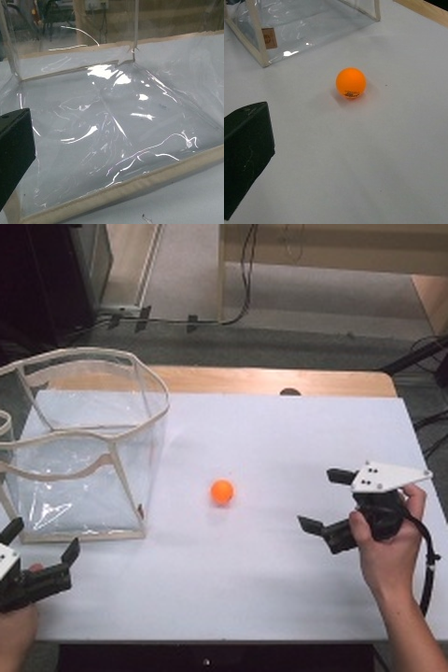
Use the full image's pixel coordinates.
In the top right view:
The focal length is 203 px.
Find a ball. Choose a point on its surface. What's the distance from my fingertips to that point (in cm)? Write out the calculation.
Where the fingertips would meet: pixel (373, 127), depth ≈ 11.2 cm
Ball: pixel (351, 83), depth ≈ 25.4 cm
Ahead = object depth - fingertip depth = 25.4 - 11.2 = 14.2 cm
Right of the fingertips ≈ -1.7 cm
Down from the fingertips ≈ -4.5 cm
Total distance = √(ahead² + right² + down²) = √(14.2² + (-1.7)² + (-4.5)²) = 15.0 cm
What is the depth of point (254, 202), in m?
0.194
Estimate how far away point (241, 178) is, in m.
0.066
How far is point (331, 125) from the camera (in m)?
0.251
